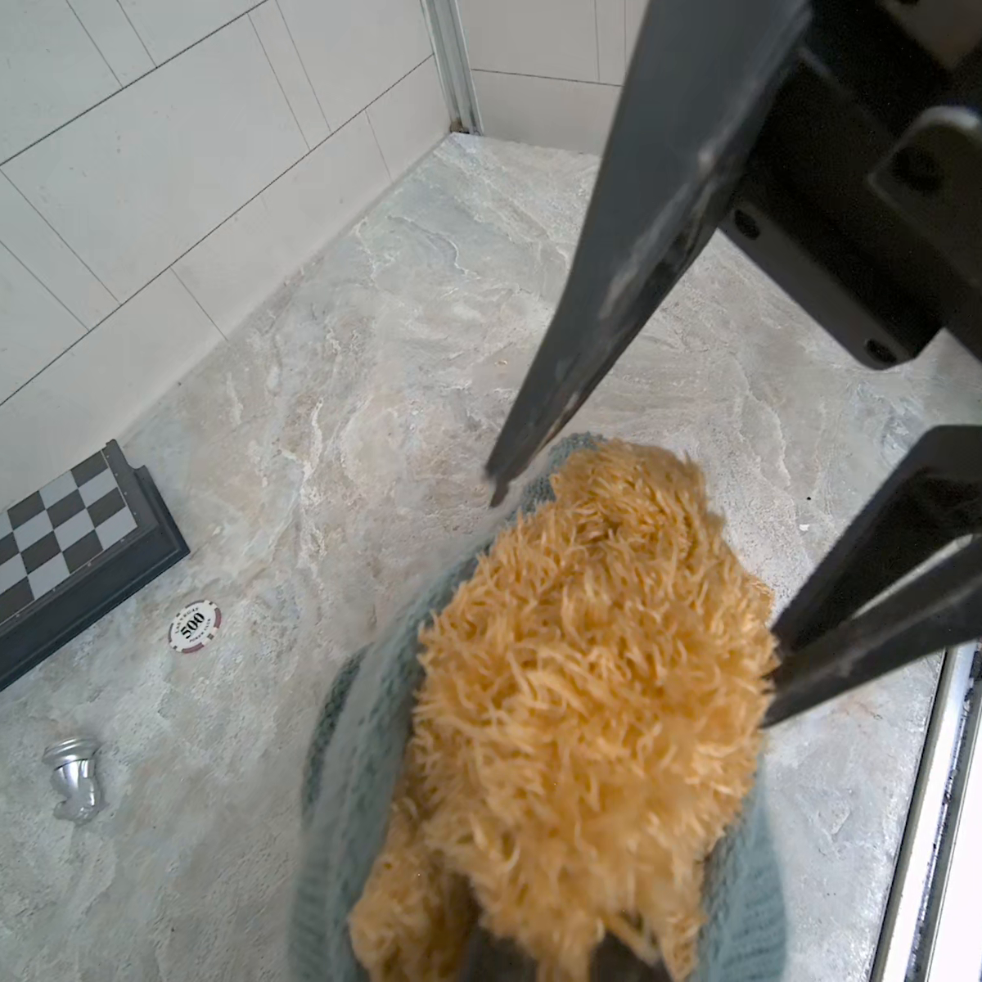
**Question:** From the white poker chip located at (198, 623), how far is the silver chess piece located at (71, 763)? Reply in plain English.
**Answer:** Somewhere around 0.108 m.

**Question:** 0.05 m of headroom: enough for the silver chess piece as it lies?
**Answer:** Yes

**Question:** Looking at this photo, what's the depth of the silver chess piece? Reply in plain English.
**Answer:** Roughly 0.363 m.

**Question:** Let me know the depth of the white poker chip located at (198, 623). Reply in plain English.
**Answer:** The camera is 0.426 m from the white poker chip located at (198, 623).

